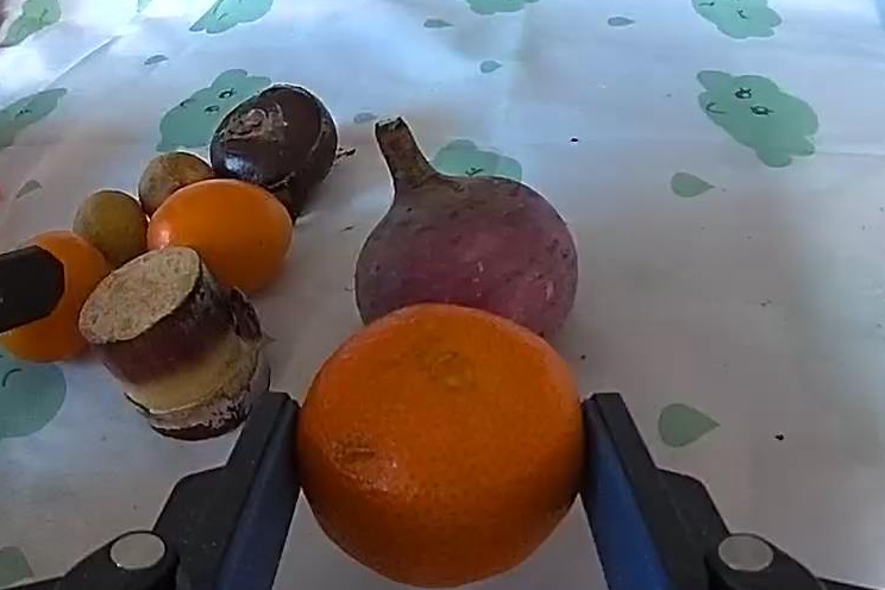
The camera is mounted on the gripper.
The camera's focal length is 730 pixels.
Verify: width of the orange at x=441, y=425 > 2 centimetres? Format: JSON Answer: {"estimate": true}
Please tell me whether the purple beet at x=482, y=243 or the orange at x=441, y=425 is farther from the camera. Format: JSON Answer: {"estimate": "purple beet"}
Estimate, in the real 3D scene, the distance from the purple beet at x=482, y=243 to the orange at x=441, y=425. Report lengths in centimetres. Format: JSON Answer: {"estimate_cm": 5.3}
